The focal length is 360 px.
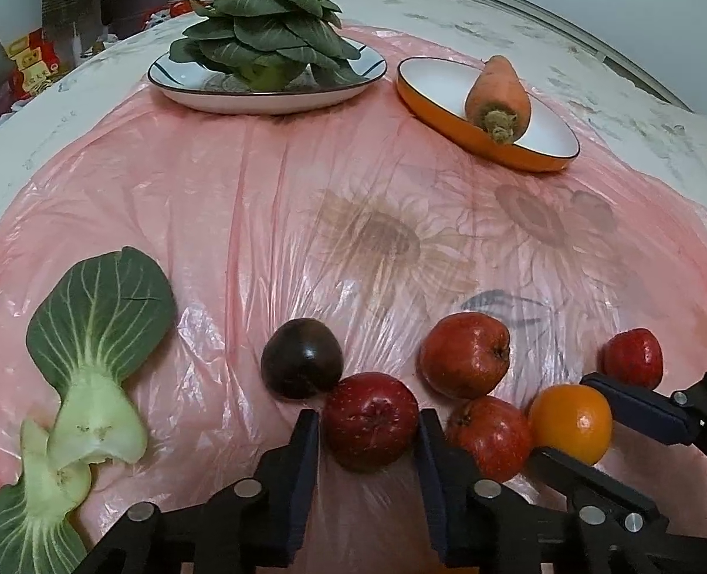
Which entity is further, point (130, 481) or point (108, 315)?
point (108, 315)

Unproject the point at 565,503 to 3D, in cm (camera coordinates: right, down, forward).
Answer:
(8.5, 8.4, 10.6)

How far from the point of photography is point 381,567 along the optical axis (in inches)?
3.43

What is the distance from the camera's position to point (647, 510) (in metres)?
0.066

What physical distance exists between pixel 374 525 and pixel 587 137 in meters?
0.402

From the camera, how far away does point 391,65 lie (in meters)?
0.284

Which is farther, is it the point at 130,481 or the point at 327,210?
the point at 327,210

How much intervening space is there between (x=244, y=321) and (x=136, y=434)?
0.054 m

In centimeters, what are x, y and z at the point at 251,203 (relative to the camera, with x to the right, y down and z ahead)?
(-4.5, -3.8, 15.4)

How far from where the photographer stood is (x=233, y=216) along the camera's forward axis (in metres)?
0.148

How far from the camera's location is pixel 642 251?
213 millimetres

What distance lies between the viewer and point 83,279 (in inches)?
4.40

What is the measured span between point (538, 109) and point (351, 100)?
0.652ft

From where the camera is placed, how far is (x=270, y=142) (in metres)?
0.188

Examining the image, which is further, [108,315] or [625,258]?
[625,258]

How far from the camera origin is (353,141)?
0.200 metres

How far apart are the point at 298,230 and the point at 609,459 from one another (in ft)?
0.567

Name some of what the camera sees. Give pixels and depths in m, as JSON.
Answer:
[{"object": "red apple", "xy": [372, 421], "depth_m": 0.099}, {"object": "loose bok choy leaf", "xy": [92, 336], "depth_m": 0.098}, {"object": "pink-covered counter", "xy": [244, 213], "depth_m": 0.150}, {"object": "dark plum", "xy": [300, 356], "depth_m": 0.107}]
